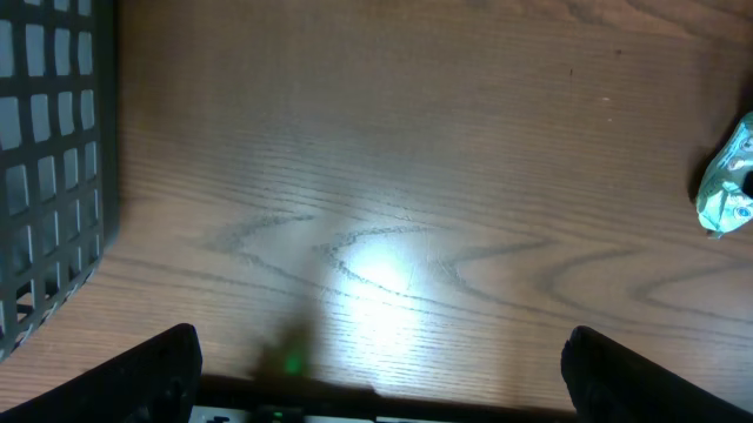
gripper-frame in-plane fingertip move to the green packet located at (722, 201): 27 cm to the right and 5 cm down.
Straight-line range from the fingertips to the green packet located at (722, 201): 34 cm.
